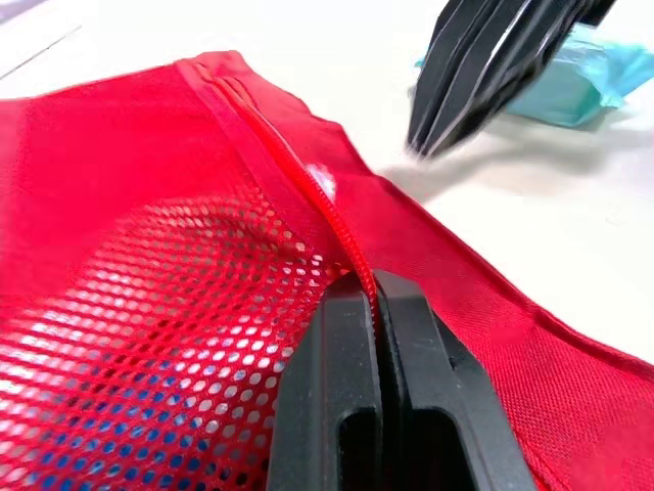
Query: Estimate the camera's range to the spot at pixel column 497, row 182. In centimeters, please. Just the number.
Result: 18.5
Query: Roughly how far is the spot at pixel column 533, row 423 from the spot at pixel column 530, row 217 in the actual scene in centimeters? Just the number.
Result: 9.8
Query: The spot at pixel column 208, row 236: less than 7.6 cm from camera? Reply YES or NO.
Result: NO
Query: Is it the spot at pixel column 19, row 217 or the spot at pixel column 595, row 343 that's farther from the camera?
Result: spot at pixel column 19, row 217
